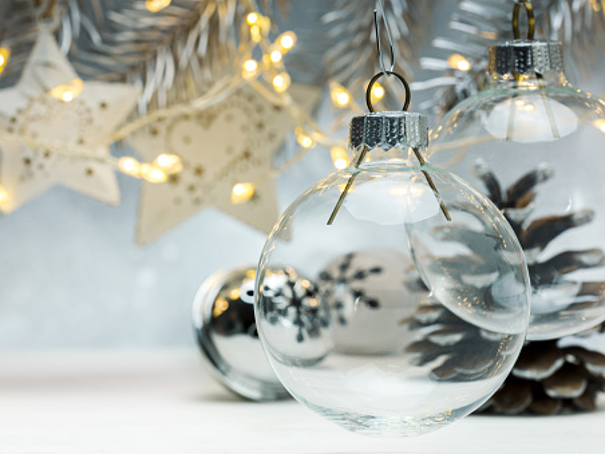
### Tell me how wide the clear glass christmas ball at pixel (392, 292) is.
Approximately 2.7in

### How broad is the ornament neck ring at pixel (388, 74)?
Approximately 0.5in

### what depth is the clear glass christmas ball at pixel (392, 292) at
Approximately 13.5in

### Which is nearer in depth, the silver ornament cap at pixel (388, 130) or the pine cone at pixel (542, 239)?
The silver ornament cap

